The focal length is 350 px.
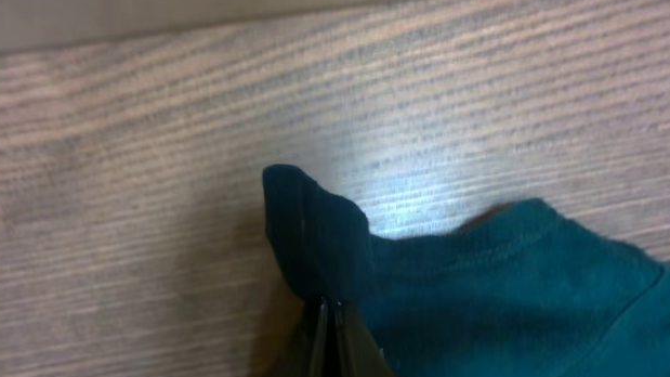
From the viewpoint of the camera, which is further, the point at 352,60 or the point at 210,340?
the point at 352,60

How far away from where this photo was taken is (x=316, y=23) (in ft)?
0.563

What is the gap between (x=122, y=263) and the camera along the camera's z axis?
15.3cm

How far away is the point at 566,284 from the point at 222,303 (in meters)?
0.152

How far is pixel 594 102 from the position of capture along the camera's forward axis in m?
0.170

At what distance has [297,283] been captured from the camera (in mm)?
152

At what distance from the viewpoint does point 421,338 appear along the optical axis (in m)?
0.154

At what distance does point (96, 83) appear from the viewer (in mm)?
164

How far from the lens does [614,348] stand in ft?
0.504

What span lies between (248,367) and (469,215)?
118 mm

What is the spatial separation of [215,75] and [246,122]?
2.8 centimetres

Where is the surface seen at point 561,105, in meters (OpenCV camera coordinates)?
(0.109, -0.040, 0.169)

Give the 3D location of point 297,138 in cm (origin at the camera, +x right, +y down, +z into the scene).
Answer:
(-1.8, -2.3, 16.3)

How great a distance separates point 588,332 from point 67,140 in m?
0.250

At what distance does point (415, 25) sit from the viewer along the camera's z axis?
173mm

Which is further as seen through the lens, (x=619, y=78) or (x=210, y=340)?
(x=619, y=78)

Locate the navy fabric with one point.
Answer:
(311, 229)
